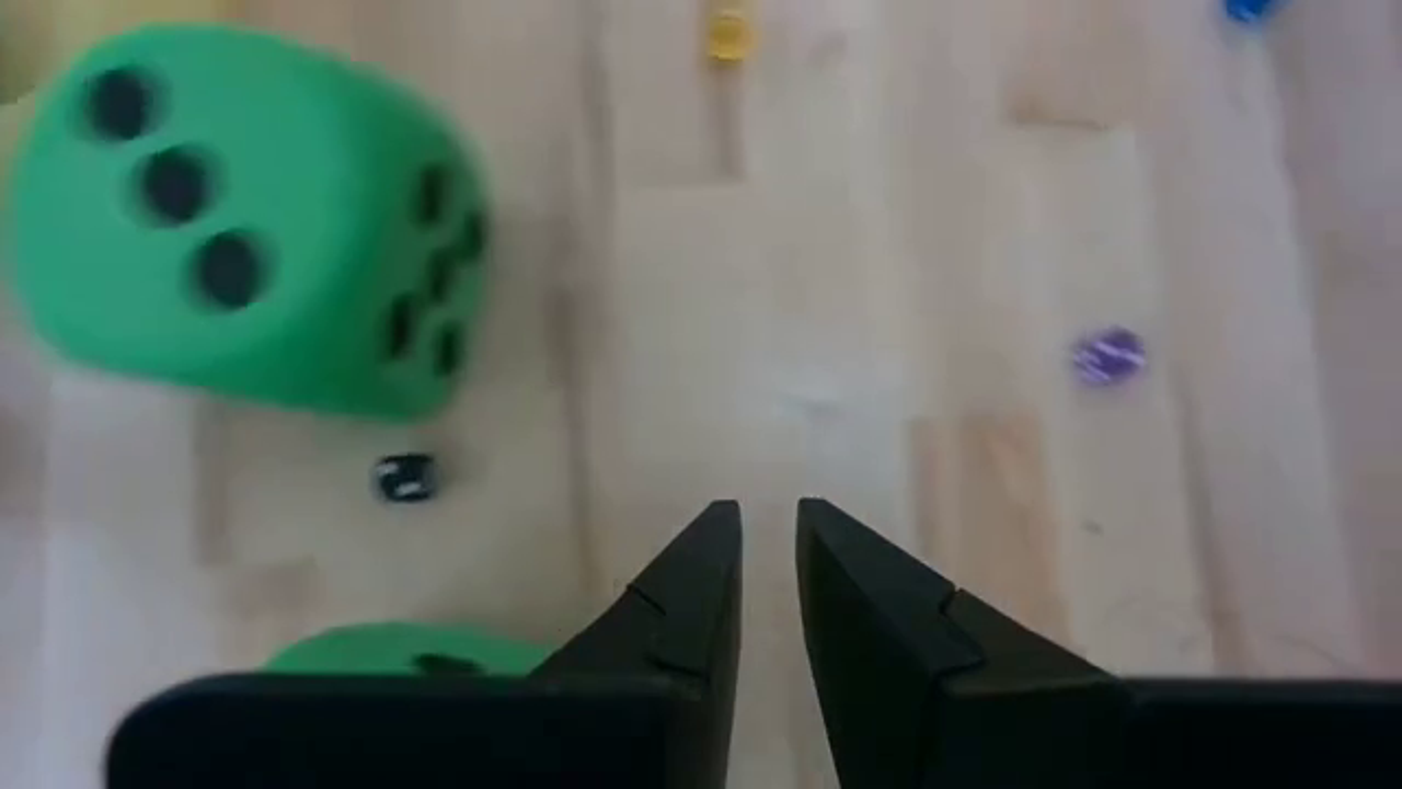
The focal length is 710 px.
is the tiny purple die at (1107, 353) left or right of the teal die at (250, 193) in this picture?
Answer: Right.
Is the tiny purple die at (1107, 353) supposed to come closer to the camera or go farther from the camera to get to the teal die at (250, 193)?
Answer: Closer.
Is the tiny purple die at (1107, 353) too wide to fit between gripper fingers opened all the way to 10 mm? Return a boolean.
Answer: True
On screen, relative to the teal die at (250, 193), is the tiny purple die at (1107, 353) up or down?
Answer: Down.
